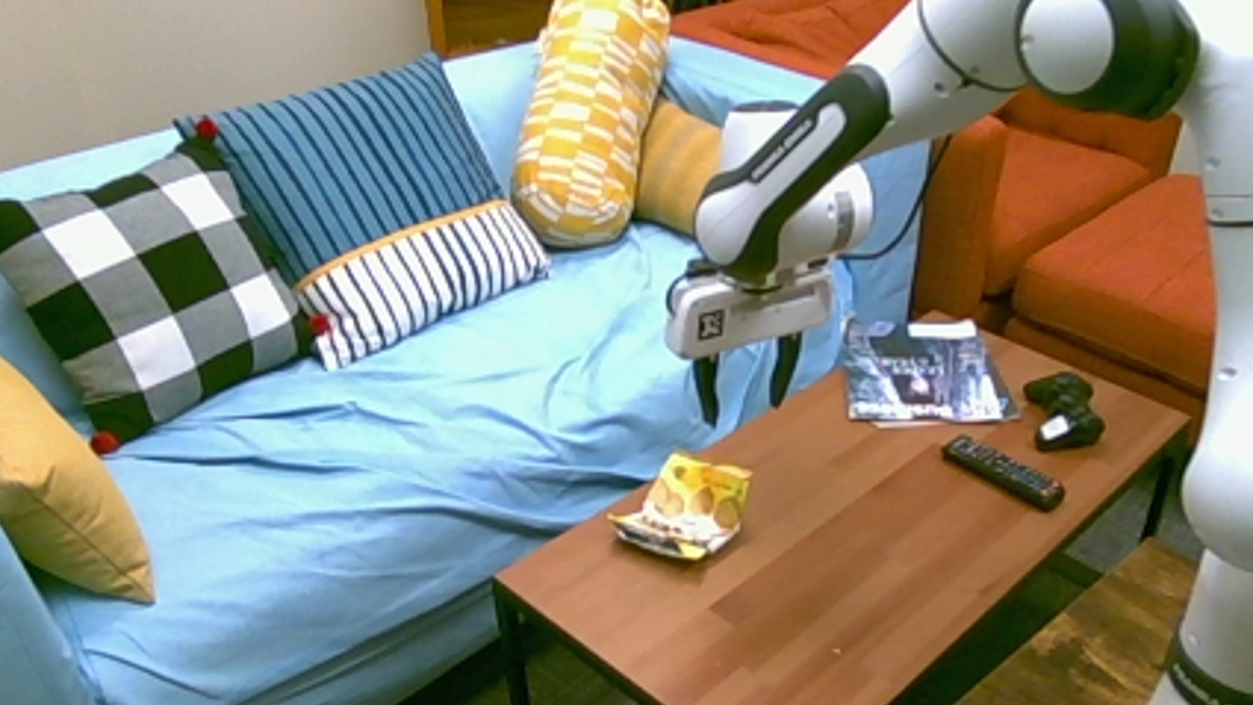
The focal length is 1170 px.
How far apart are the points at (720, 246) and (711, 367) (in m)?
0.226
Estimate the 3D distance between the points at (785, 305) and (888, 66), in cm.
38.6
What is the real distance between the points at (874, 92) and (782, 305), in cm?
37.3
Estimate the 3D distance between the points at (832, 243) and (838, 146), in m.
0.168
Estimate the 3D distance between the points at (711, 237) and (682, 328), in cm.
16.4
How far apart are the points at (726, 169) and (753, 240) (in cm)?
15.0
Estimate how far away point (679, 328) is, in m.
1.196
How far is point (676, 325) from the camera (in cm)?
119.9
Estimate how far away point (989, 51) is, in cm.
85.3
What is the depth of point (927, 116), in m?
0.913
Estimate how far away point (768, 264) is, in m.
1.054
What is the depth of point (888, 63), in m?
0.905
